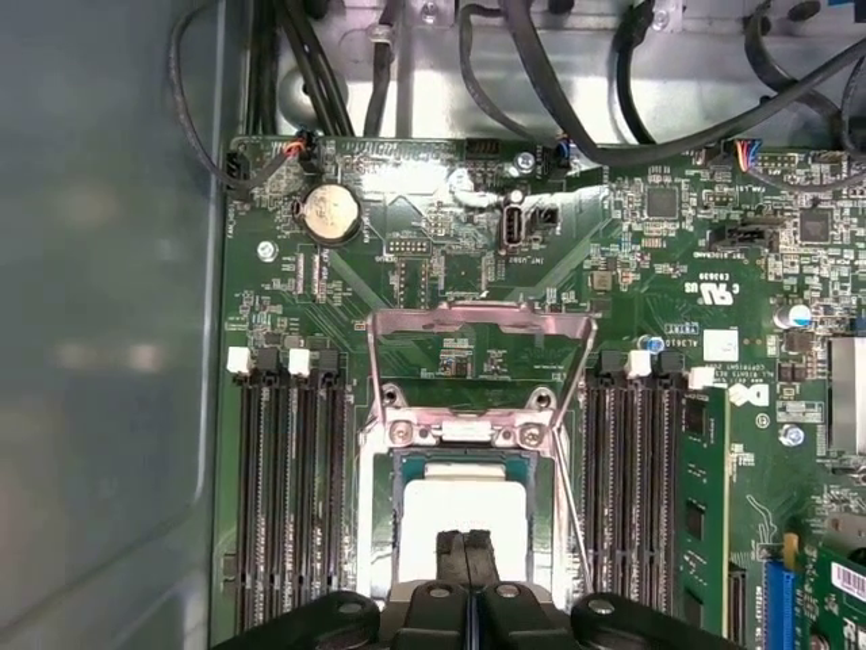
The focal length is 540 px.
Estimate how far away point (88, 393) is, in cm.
12.6
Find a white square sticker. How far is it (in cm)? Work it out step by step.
Pixel: (720, 345)
Opposite edges: (702, 344), (738, 344)
Apparent size = 738 - 702 = 36 px
Real size ≈ 1.3 cm
Distance from the camera = focal length · real size / apparent size = 540 · 1.3 / 36 = 19.5 cm
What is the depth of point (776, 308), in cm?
20.0
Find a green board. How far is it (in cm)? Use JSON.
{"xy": [447, 271], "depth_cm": 19.9}
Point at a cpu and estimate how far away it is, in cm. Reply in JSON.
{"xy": [460, 504], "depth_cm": 18.7}
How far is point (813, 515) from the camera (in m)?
0.196
